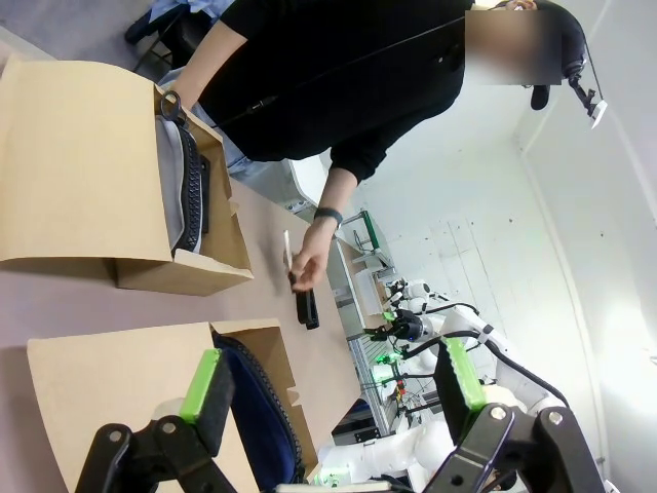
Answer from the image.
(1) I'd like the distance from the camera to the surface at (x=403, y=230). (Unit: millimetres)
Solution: The camera is 3397mm from the surface at (x=403, y=230).
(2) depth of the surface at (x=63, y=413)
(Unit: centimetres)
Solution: Maybe 20.0cm.
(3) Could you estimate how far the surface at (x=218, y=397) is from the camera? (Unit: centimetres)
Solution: Somewhere near 11.4cm.
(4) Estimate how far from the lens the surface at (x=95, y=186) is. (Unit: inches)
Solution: It's 11.5in away.
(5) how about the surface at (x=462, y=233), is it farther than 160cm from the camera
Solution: Yes.
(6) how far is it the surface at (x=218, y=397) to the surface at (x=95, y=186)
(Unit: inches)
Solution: Somewhere around 10.8in.
